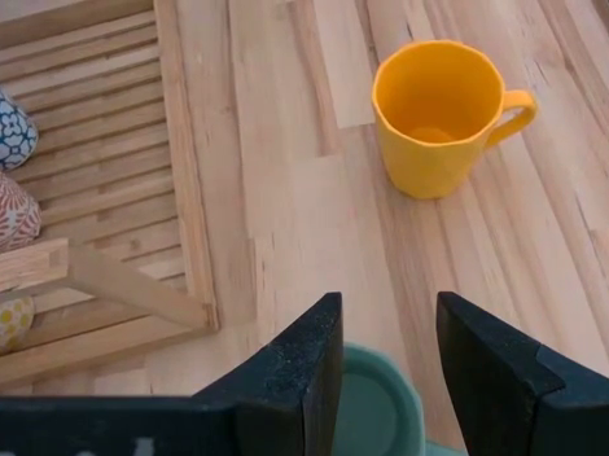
Q: Up or down in my own frame, to aim at the yellow-rimmed mug @ (442, 99)?
A: In my own camera frame, to point at the yellow-rimmed mug @ (442, 99) I have to go up.
Q: Left or right of the claw is the handle @ (520, 99)?
A: Aligning the TCP with the handle @ (520, 99) requires a shift to the right.
Q: Is the yellow-rimmed mug @ (442, 99) still farther away than 140mm along the line the tool tip is pointing?
A: Yes.
Q: fingertips to the handle @ (520, 99), forward component along the approach axis only?
A: For the fingertips to be even with the handle @ (520, 99), the arm must advance 214mm.
Q: How far would my fingertips travel in a straight line to get to the green mug @ (379, 428)?
A: The green mug @ (379, 428) is located 219mm from the end effector's fingertips.
Q: Identify whether the yellow-rimmed mug @ (442, 99) is left or right of the gripper in the image.
A: Relative to the end effector, the yellow-rimmed mug @ (442, 99) falls on the right.
Q: Based on the wrist camera, what up or down move of the end effector aligns it with the handle @ (520, 99)?
A: The up/down move of the end effector in its own frame that lines it up with the handle @ (520, 99) is 43mm up.
